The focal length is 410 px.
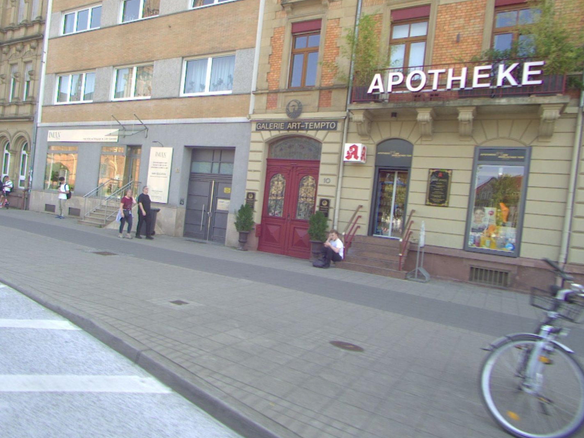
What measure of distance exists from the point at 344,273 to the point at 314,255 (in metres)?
2.10

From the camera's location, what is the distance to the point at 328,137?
43.0 feet

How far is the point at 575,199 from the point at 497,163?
6.23 feet

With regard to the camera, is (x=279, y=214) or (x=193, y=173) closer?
(x=279, y=214)

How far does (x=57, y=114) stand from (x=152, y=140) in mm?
6940

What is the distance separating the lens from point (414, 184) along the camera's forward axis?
12.0 metres

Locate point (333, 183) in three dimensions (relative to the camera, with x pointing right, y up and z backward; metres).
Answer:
(1.28, 1.08, -12.96)

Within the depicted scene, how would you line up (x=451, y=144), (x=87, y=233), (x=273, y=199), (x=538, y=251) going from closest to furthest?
(x=538, y=251) → (x=451, y=144) → (x=87, y=233) → (x=273, y=199)

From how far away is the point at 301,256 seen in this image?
13714 millimetres

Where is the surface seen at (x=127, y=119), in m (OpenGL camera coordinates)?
(-7.30, 4.25, -17.47)

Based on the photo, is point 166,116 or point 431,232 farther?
point 166,116

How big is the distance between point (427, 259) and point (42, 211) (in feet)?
61.3

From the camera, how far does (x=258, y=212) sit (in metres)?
14.3

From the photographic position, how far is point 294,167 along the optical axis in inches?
548

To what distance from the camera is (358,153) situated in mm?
12146

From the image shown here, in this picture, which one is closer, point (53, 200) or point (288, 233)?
point (288, 233)

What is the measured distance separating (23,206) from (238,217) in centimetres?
1404

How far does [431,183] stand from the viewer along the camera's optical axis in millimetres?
11758

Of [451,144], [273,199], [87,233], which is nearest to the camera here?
[451,144]

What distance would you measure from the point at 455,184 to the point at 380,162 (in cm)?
220

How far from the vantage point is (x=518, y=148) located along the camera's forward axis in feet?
35.9

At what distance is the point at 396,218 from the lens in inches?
599

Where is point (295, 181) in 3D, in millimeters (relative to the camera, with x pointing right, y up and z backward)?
(96, 1218, -13955)
